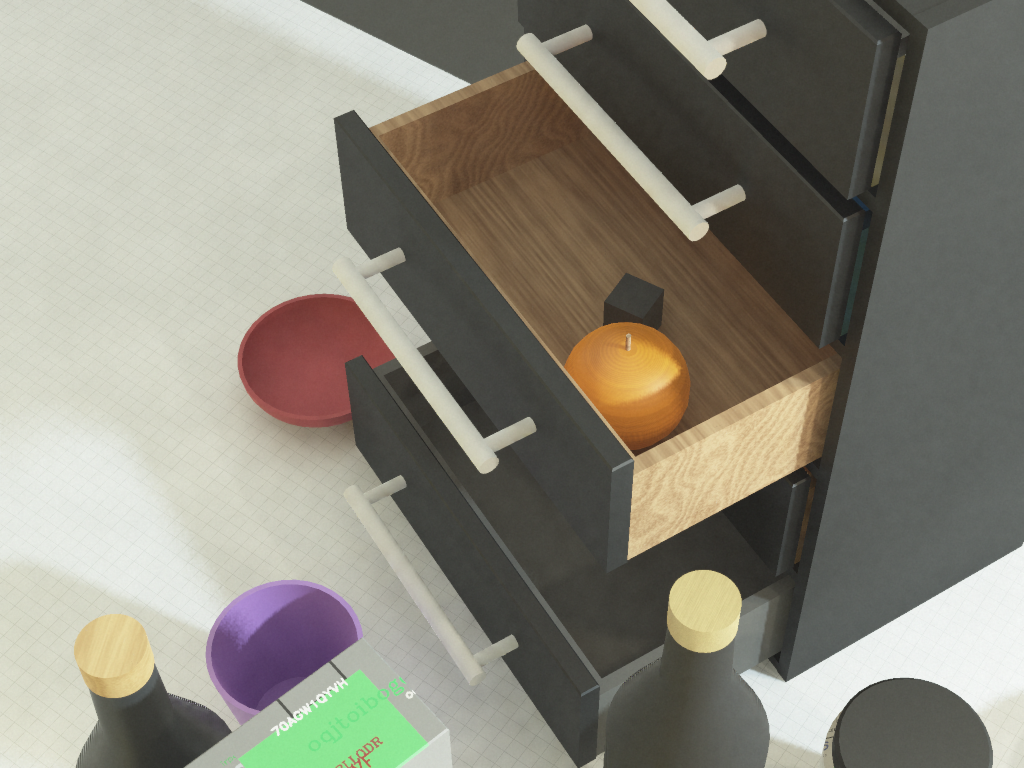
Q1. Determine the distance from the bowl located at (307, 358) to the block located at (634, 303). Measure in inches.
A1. The vector from the bowl located at (307, 358) to the block located at (634, 303) has a length of 13.5 in.

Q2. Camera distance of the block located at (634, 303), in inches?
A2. The z-distance from the camera to the block located at (634, 303) is 37.2 in.

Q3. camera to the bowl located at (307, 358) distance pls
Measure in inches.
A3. Judging by eye, the bowl located at (307, 358) is 48.1 in from the camera.

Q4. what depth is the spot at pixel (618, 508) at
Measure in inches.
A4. From the viewpoint of this photo, the spot at pixel (618, 508) is 33.1 in away.

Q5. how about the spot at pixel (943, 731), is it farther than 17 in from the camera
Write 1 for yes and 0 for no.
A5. 1

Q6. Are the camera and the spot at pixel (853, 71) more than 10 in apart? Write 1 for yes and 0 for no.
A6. 1

